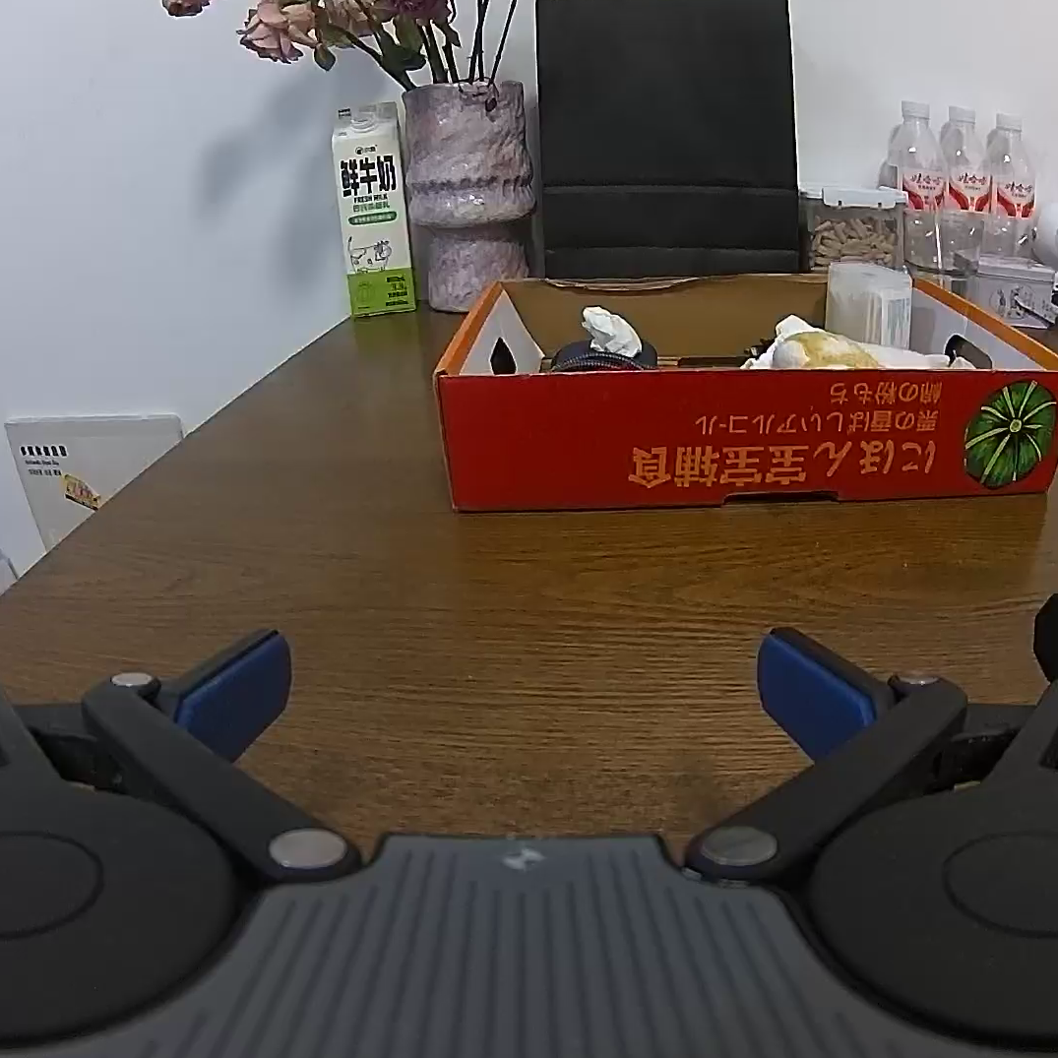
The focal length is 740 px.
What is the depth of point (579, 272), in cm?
73.7
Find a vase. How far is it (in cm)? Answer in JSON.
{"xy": [468, 160], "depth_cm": 69.9}
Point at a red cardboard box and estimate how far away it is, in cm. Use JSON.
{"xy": [692, 431], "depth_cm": 33.7}
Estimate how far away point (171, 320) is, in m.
0.971
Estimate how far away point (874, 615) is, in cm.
26.9
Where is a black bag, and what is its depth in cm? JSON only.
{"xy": [665, 98], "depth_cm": 65.8}
